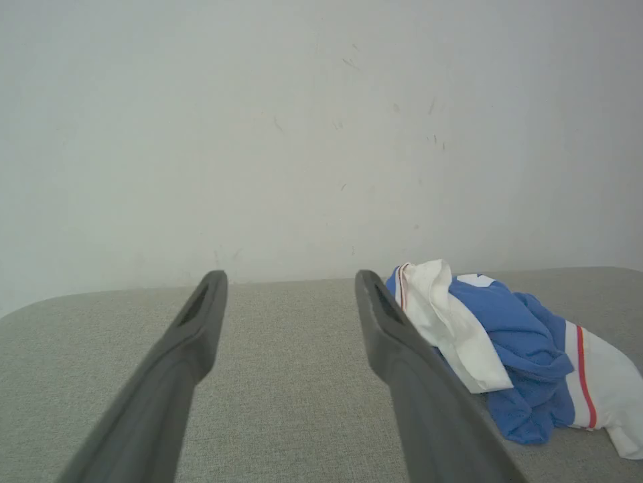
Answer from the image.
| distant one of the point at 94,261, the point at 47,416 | The point at 94,261 |
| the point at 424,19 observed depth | 53.4 cm |
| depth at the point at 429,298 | 30.4 cm |
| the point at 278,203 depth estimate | 61.1 cm |
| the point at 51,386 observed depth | 29.6 cm |
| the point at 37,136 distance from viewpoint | 49.1 cm |
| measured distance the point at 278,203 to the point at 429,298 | 37.3 cm |
